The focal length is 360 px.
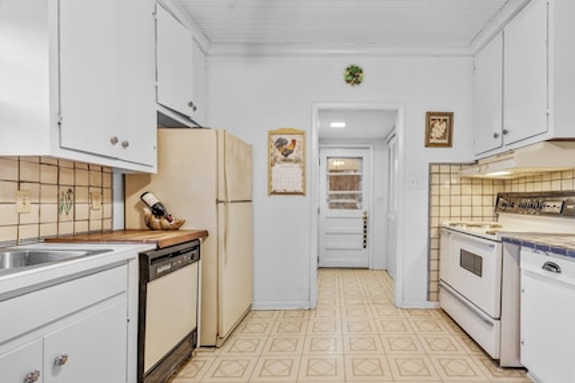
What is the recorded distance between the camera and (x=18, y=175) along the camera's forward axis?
186 cm

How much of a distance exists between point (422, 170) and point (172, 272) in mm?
2355

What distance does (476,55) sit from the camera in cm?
317

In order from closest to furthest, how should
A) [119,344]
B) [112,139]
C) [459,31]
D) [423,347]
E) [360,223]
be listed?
1. [119,344]
2. [112,139]
3. [423,347]
4. [459,31]
5. [360,223]

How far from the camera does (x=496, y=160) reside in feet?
8.44

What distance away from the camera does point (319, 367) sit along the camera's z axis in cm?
217

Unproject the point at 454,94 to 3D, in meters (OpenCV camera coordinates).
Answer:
(1.56, -0.90, 3.29)

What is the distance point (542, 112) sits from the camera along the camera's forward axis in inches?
84.7

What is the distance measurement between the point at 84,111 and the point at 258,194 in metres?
1.78

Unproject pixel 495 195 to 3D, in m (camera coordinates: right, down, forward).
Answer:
(1.96, 0.04, 3.21)

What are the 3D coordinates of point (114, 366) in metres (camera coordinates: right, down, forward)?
(-0.71, 0.74, 1.58)

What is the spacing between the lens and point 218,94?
3522 mm

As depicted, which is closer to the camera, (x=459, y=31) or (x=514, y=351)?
(x=514, y=351)

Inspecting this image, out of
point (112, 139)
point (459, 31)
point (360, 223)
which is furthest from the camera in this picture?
point (360, 223)

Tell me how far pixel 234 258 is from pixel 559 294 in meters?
2.10

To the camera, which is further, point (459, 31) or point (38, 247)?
point (459, 31)

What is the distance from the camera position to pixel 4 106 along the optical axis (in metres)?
1.67

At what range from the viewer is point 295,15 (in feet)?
9.61

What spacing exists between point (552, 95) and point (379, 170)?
345 centimetres

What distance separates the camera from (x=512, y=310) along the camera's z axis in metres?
2.05

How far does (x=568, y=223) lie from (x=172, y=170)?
263 centimetres

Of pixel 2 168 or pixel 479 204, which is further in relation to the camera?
pixel 479 204

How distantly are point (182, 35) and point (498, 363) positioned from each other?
315 centimetres
